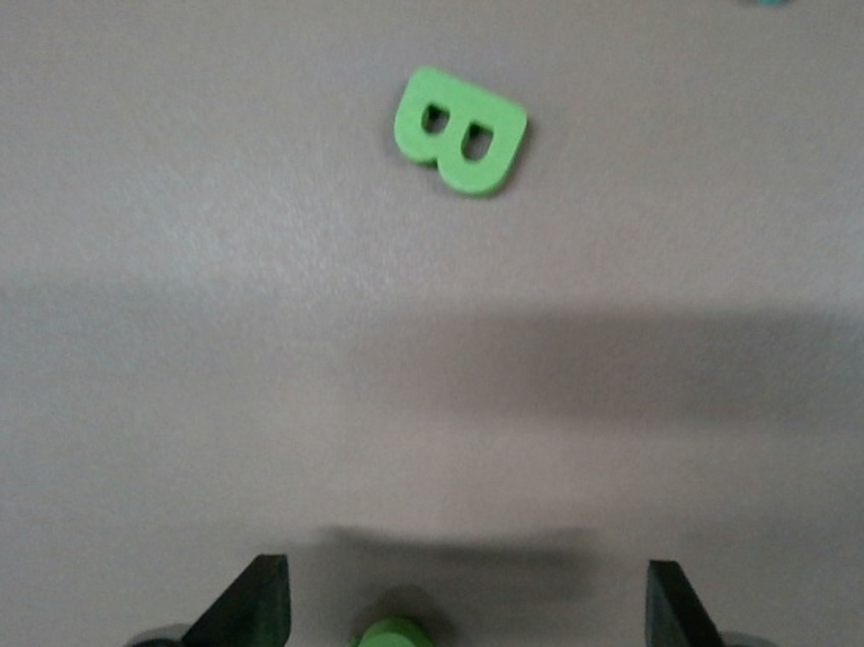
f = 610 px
More than 0.5 inches wide: is that true of the small green letter at column 433, row 93?
(a) No (b) Yes
Answer:
b
